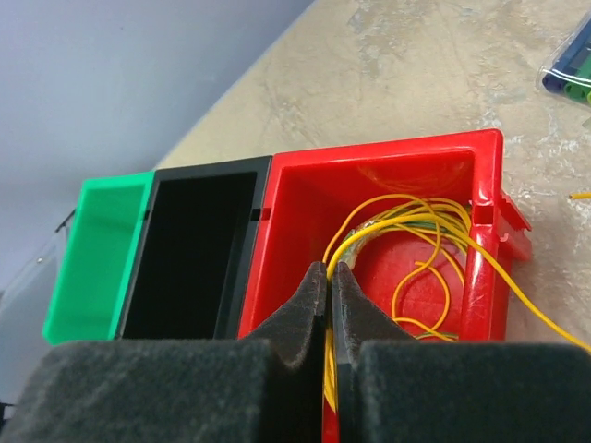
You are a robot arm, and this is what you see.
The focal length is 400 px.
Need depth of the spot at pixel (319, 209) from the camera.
Depth: 23.9 centimetres.
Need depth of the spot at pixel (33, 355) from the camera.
Depth: 54.4 centimetres.
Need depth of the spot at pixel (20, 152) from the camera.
Depth: 47.8 centimetres.
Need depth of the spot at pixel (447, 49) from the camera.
Depth: 26.1 centimetres.
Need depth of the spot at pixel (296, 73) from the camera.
Depth: 35.6 centimetres.
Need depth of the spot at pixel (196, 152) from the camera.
Depth: 42.8 centimetres.
